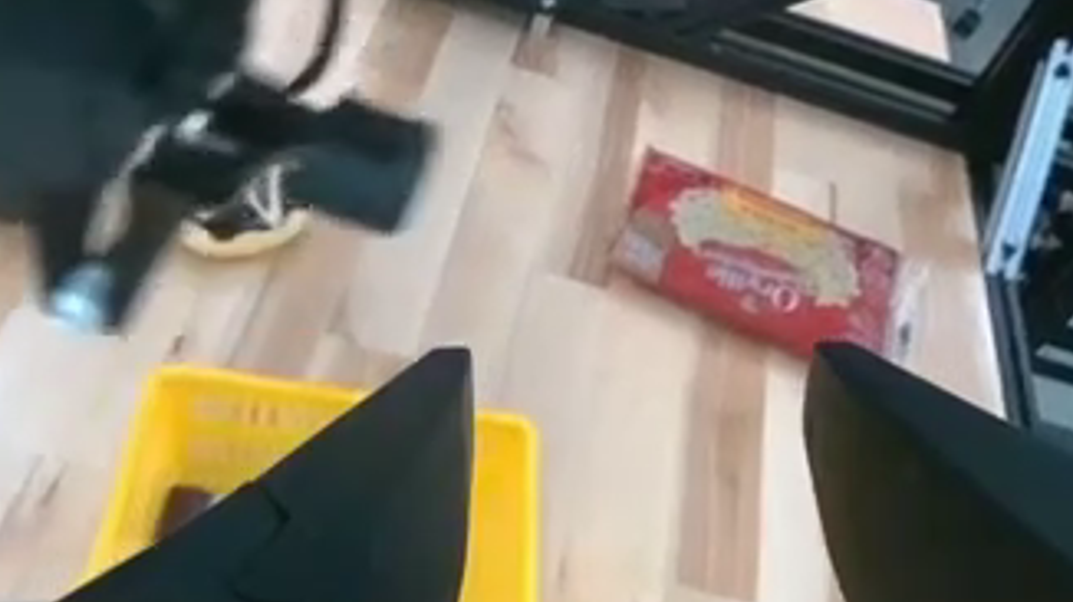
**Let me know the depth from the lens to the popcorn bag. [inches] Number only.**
23.4

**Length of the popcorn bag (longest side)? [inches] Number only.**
6.8

